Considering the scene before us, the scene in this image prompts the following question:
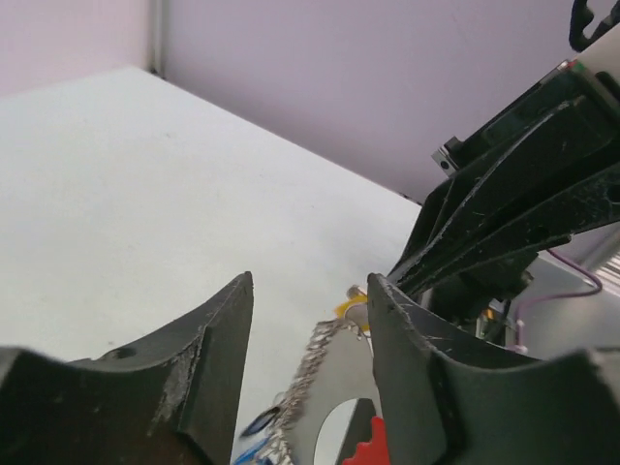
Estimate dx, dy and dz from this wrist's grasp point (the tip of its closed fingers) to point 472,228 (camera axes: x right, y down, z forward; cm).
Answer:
(7.7, -2.1, 2.8)

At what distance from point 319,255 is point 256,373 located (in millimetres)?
209

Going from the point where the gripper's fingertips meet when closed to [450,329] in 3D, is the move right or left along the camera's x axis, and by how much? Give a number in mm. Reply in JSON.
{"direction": "right", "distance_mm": 35}

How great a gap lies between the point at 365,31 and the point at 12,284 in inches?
25.81

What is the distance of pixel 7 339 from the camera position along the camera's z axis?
35.0 centimetres

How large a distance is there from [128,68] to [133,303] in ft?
2.043

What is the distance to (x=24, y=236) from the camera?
1.430 ft

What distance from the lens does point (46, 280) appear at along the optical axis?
40.5cm

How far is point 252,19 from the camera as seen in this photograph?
751 millimetres

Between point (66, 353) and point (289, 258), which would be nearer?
point (66, 353)

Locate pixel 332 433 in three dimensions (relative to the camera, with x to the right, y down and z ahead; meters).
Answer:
(0.019, 0.198, 0.377)

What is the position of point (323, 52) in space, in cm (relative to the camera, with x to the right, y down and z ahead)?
(1.9, -35.5, 73.1)

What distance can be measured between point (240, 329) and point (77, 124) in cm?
65.6

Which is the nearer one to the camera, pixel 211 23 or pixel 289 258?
pixel 289 258

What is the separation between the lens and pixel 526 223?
0.551 ft

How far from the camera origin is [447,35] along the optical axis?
0.636 m

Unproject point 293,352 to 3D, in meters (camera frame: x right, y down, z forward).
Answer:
(-0.023, 0.132, 0.429)

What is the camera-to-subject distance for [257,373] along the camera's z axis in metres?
0.398

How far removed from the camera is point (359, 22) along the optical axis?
0.678 meters

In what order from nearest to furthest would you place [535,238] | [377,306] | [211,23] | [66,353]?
[377,306] < [535,238] < [66,353] < [211,23]

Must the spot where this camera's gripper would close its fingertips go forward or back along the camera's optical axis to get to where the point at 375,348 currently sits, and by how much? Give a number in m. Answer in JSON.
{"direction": "back", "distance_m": 0.022}

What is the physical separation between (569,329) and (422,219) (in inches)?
20.50

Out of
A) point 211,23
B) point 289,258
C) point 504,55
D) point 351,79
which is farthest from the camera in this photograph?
point 211,23

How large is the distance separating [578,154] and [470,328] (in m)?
0.423

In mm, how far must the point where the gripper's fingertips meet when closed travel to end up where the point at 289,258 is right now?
387

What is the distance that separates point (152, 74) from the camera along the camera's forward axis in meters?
0.891

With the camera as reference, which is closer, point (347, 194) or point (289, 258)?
point (289, 258)
